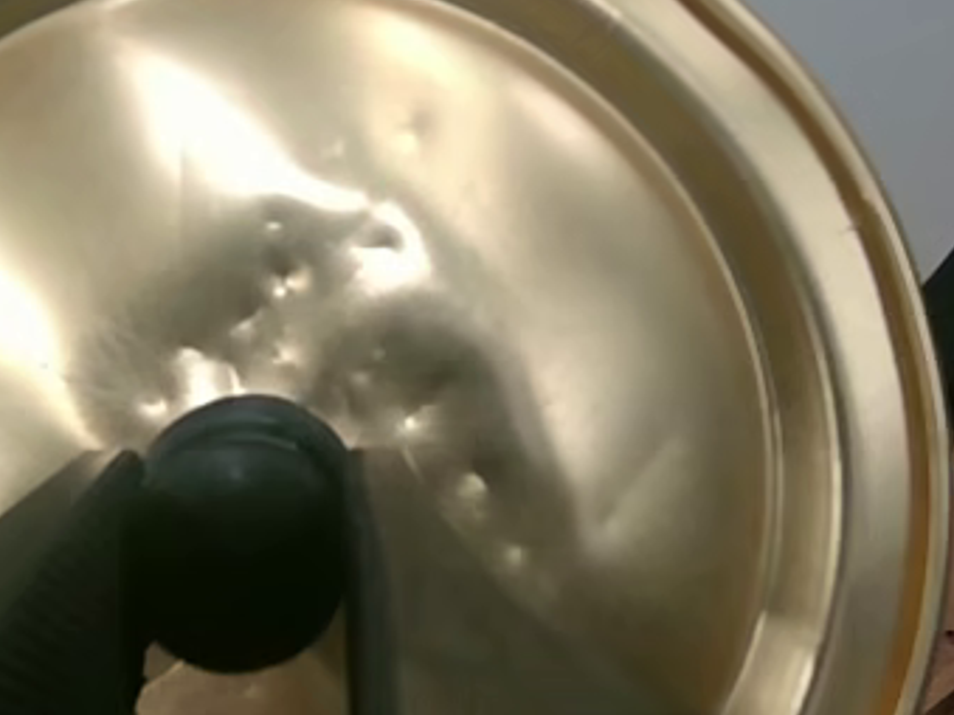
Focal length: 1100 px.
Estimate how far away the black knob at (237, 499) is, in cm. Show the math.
Physical span ≈ 3.0 cm
Edge pixels: (237, 398), (237, 671)
Span in pixels = 671 - 398 = 273 px
Depth = focal length · physical span / span in pixels = 1100 · 3.0 / 273 = 12.1 cm
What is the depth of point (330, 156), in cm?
14.7
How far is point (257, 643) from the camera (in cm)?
11.9
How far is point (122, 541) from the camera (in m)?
0.115
